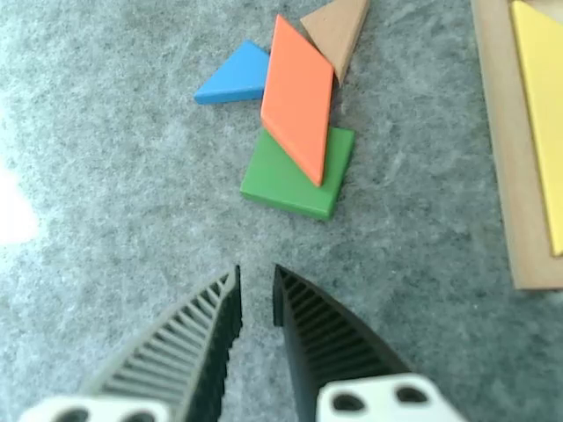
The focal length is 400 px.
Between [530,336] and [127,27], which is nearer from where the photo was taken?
[530,336]

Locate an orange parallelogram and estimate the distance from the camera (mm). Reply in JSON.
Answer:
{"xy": [298, 97], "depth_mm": 141}

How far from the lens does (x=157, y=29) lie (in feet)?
0.526

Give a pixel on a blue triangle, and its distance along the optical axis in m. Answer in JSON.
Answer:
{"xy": [234, 77], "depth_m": 0.150}

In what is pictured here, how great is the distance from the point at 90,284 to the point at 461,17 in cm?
16.7

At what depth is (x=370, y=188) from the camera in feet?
0.452

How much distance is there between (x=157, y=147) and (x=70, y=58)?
0.056m

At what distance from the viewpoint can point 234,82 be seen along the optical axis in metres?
0.149

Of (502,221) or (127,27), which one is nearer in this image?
(502,221)

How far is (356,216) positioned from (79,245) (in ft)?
0.333

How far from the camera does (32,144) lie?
159mm

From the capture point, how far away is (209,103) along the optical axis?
0.153 metres

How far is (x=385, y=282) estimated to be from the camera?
13.2cm

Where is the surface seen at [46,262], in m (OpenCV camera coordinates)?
(-0.084, 0.021, 0.150)

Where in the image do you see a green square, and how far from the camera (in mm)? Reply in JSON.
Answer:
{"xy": [286, 185], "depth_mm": 136}

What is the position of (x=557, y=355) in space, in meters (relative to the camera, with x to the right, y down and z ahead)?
(0.087, 0.046, 0.122)

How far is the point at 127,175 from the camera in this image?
5.84 inches

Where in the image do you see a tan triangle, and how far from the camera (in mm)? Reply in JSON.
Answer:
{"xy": [339, 27], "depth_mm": 151}

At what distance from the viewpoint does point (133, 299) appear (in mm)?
143

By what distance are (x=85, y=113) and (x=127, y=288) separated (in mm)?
70
